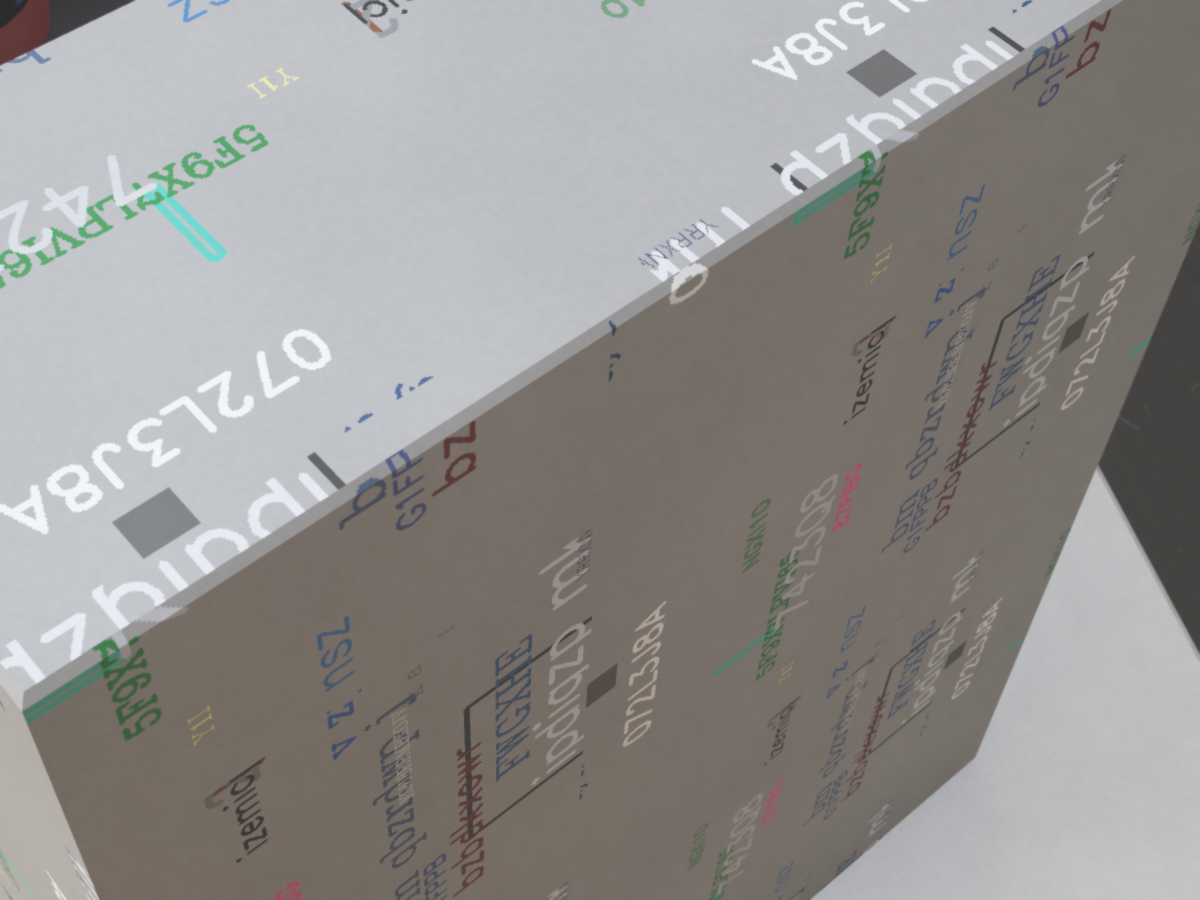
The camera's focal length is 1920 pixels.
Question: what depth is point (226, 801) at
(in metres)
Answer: 0.163m.

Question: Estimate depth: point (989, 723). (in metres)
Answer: 0.349m.

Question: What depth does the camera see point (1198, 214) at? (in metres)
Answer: 0.242m.

